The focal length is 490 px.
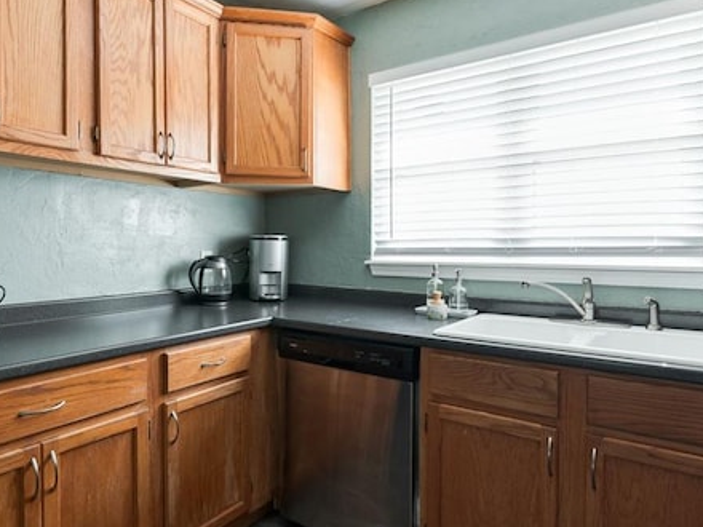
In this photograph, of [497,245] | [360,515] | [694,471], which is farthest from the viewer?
[497,245]

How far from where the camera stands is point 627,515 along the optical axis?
1.42 metres

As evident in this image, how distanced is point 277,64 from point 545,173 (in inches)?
52.2

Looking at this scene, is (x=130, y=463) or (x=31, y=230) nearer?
(x=130, y=463)

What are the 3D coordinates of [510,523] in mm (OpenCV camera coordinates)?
(498, 818, 1587)

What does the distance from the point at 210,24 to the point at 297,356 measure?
5.08 feet

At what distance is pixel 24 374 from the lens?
1.25 metres

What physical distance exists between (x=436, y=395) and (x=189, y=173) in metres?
1.39

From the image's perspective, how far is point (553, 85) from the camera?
81.0 inches

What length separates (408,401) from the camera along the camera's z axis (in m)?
1.74

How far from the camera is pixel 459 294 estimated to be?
7.23 feet

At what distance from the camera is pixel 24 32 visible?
5.02ft

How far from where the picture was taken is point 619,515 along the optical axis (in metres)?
1.43

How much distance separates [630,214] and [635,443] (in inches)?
36.1

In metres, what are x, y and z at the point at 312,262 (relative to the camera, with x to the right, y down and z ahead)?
(-0.23, -0.01, 2.77)

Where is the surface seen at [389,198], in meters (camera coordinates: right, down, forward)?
(0.19, -0.34, 2.54)

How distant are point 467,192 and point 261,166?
98cm

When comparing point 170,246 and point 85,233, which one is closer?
point 85,233

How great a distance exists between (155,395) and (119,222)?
0.93m

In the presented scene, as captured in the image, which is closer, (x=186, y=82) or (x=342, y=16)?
(x=186, y=82)

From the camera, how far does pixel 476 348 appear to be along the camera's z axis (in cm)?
159

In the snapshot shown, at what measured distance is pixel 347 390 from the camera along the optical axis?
6.17 feet

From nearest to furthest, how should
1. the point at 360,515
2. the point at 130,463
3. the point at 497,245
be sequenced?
the point at 130,463
the point at 360,515
the point at 497,245
